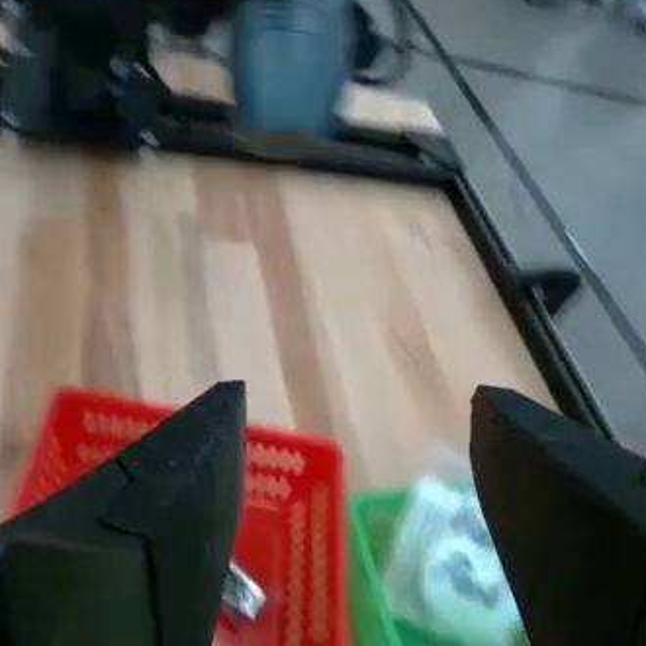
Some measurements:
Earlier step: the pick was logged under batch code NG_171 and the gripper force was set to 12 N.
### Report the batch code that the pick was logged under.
NG_171

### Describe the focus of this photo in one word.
Blurry

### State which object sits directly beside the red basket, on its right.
A green basket is next to the red basket on its right.

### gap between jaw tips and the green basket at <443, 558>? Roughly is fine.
approx 0.26 meters

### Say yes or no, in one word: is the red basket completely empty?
No

